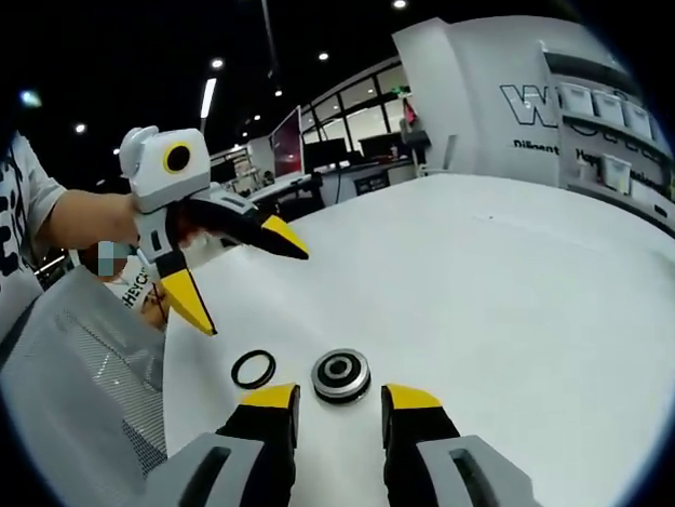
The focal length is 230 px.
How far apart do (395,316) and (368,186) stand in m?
1.978

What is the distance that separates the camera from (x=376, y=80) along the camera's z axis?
107.71 inches

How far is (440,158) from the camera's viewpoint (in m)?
1.975

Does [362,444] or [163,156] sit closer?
[362,444]

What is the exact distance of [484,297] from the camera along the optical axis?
19.8cm

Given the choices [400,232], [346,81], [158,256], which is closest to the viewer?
[158,256]

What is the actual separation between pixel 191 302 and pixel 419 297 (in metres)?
0.208

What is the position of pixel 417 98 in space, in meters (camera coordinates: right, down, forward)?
(0.827, -1.659, 1.914)

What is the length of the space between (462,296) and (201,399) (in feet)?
0.920

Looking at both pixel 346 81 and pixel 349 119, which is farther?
pixel 349 119

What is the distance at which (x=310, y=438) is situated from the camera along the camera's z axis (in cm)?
11.4

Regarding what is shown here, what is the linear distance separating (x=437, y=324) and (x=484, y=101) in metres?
2.317

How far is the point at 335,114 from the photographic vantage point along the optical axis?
3.610 m

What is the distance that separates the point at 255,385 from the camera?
0.163m

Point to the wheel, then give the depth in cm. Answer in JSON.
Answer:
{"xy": [340, 377], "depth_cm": 13.7}

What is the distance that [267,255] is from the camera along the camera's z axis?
0.453 m

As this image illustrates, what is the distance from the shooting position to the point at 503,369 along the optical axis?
0.399ft

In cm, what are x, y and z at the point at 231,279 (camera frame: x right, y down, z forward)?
(-19.6, 4.5, 38.9)
